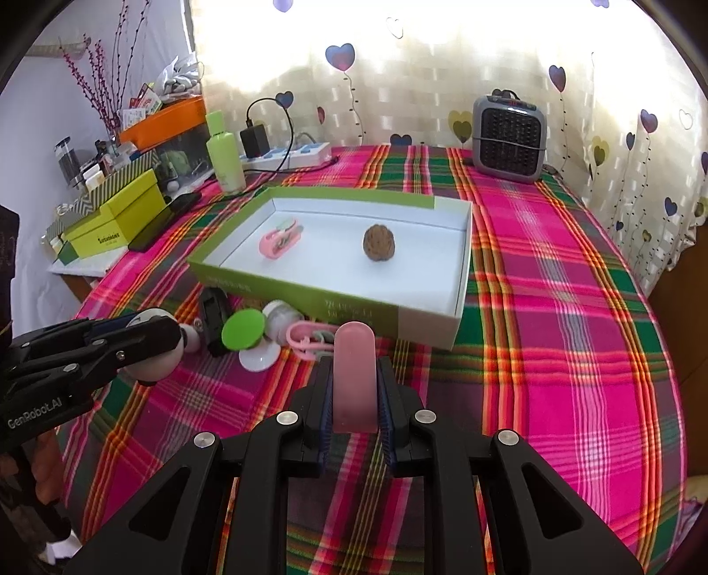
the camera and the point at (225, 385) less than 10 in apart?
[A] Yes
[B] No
[A]
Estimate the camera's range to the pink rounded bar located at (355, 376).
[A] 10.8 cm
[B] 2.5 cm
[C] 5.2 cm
[A]
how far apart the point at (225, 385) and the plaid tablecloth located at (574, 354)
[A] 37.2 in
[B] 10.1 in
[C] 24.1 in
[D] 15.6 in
[B]
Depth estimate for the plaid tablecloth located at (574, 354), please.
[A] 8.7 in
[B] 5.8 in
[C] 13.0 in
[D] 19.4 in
[B]
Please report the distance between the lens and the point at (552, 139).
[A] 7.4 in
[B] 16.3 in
[B]
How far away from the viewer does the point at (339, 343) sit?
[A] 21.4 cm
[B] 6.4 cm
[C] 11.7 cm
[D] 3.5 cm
[C]
